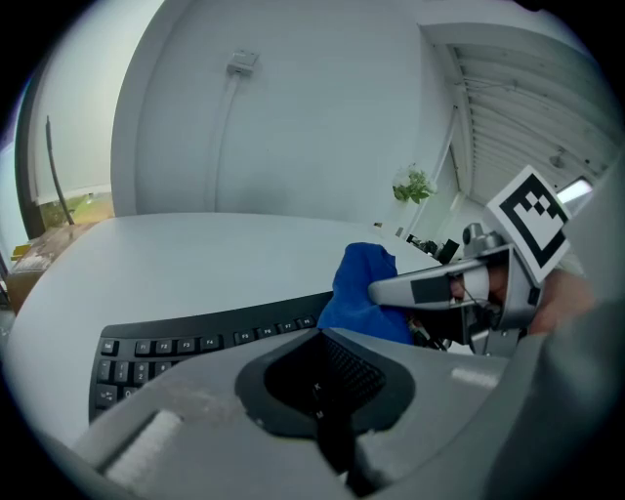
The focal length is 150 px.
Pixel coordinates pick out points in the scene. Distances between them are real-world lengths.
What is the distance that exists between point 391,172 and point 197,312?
3.949ft

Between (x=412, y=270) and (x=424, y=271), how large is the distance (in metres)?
0.35

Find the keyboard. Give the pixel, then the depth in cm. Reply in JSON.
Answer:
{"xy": [194, 342], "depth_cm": 8.4}

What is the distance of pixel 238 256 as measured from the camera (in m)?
0.23

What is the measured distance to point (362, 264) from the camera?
141 millimetres

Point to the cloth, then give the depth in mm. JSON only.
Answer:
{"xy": [361, 288], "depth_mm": 136}

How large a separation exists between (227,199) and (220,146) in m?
0.19

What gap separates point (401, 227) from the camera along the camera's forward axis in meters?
1.52

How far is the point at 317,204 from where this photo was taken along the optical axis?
72.9 centimetres

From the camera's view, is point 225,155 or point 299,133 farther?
point 299,133

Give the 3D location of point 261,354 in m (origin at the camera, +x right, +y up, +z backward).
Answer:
(-0.028, -0.052, -0.063)

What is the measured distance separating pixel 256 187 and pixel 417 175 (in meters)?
0.60

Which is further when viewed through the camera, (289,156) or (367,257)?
(289,156)

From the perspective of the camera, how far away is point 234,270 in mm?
204

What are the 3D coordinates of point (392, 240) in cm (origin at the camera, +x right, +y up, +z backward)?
(33.8, 5.2, -61.2)

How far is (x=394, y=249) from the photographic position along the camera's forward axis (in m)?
0.50

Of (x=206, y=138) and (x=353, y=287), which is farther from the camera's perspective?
(x=206, y=138)

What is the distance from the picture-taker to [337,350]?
0.08 metres

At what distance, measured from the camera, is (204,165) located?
374mm
